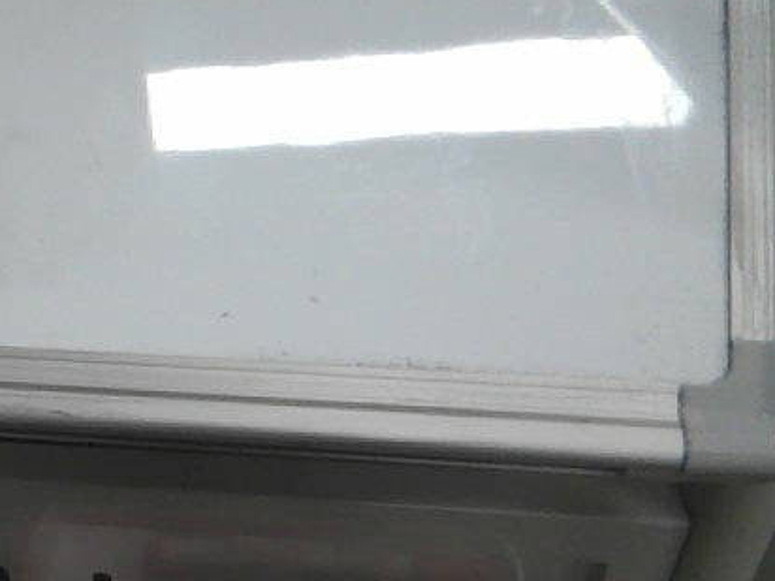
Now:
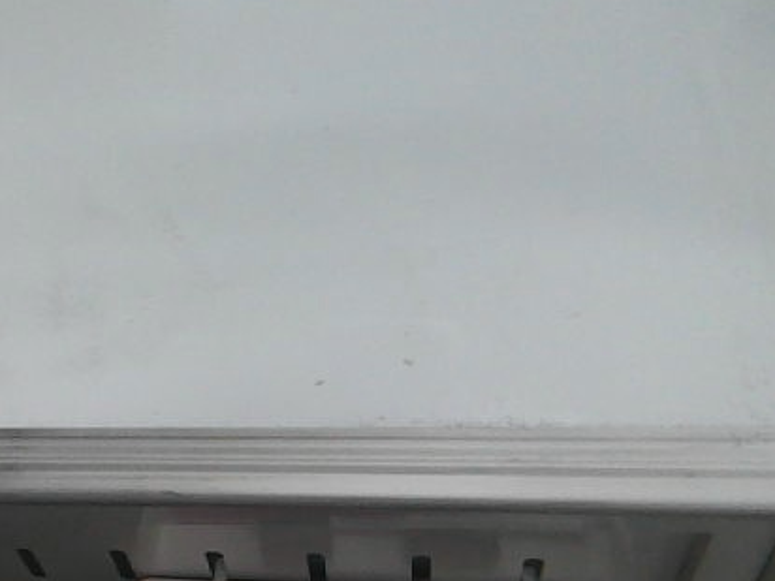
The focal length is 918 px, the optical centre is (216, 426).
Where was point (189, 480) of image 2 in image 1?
[80, 402]
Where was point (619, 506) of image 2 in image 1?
[513, 450]
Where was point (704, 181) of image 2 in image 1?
[596, 153]
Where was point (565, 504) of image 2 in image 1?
[460, 446]
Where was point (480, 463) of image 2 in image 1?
[378, 401]
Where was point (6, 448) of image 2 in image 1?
out of view
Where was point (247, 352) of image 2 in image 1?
[154, 281]
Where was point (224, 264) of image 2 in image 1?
[140, 196]
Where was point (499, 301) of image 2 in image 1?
[404, 248]
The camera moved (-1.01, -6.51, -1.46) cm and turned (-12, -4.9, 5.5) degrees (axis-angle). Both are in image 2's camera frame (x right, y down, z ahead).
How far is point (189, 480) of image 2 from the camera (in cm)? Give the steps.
Same point in image 1: (80, 402)
Lens distortion: small
With the camera's turn undone = (80, 402) rotated by (12, 4.9, -5.5) degrees = (146, 217)
Shift in y = 217 - 480 = -263 px
Pixels from centre = 217 - 426 = -209 px
Depth = (focal length · move down - pixels from centre · move ahead) / shift = (918 · (-6.51) - (-209) · (-1.46)) / (-263) = (-5976.18 - 305.14) / (-263) = -6281.32 / (-263) = 23.9 cm
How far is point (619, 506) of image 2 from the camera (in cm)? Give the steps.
Same point in image 1: (513, 450)
Lens distortion: small
With the camera's turn undone = (513, 450) rotated by (12, 4.9, -5.5) degrees = (601, 219)
Shift in y = 219 - 506 = -287 px
Pixels from centre = 219 - 426 = -207 px
Depth = (focal length · move down - pixels from centre · move ahead) / shift = (918 · (-6.51) - (-207) · (-1.46)) / (-287) = (-5976.18 - 302.22) / (-287) = -6278.4 / (-287) = 21.9 cm
